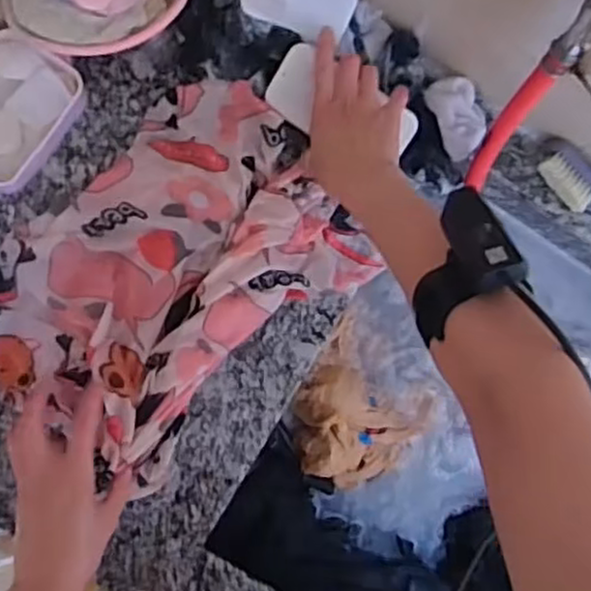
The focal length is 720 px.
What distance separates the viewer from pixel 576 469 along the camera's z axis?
14.40 inches

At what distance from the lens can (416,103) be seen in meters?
0.71

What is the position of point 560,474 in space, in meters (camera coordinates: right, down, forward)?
(0.135, 0.091, 0.368)

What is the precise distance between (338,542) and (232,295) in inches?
12.98

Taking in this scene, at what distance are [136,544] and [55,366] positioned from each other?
17.8cm

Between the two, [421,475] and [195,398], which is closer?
[195,398]

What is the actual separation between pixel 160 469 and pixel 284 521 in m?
0.18

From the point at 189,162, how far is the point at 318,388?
0.927 ft

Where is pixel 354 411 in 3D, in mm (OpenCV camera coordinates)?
(65, 128, 794)

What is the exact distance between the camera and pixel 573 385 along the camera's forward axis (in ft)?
1.31

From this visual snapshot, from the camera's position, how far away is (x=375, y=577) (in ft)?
2.56

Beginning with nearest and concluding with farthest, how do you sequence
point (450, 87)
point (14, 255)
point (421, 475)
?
point (14, 255) < point (450, 87) < point (421, 475)

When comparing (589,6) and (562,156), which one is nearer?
(589,6)

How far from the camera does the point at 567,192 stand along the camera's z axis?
73.0 cm

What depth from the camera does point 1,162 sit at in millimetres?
637

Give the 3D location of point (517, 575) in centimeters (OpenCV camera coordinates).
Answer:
(10.7, 13.5, 34.6)

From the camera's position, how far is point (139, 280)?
651mm

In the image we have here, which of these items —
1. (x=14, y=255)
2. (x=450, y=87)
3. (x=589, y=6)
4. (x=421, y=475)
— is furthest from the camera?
(x=421, y=475)

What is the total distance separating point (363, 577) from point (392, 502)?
92 mm

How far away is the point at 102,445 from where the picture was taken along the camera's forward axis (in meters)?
0.61

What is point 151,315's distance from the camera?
648 millimetres

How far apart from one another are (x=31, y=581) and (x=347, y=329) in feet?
1.42

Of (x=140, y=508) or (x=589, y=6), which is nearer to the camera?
(x=589, y=6)
